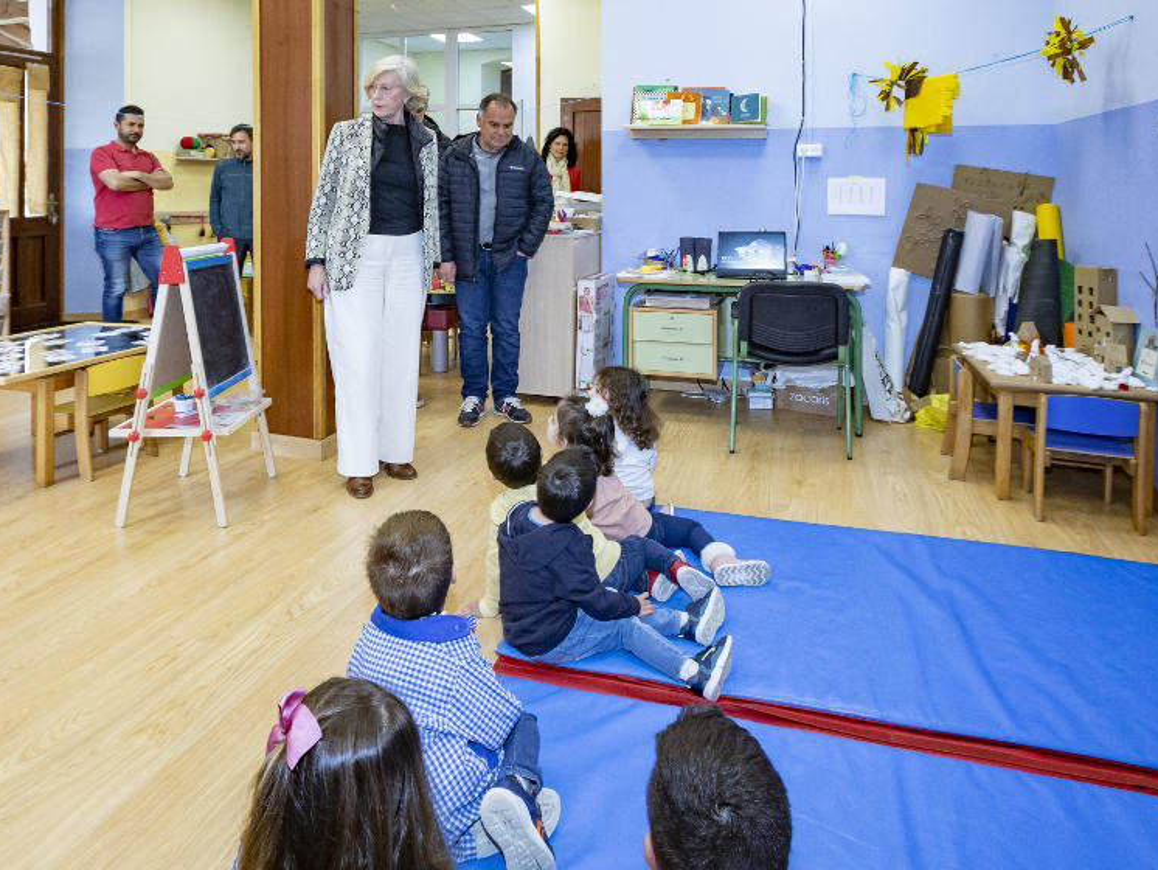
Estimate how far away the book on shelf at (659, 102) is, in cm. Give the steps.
Edge pixels: (632, 104), (682, 104)
Physical span ≈ 28.0 cm
Span in the image = 682 - 632 = 50 px
Focal length ≈ 1140 px
Depth = focal length * physical span / span in the image = 1140 * 28.0 / 50 = 638.4 cm
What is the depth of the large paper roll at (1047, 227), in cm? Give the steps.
Edge pixels: (1053, 203), (1056, 257)
Physical span ≈ 26.6 cm
Span in the image = sqrt((1056 - 1053)^2 + (257 - 203)^2) = 54 px
Depth = focal length * physical span / span in the image = 1140 * 26.6 / 54 = 561.6 cm
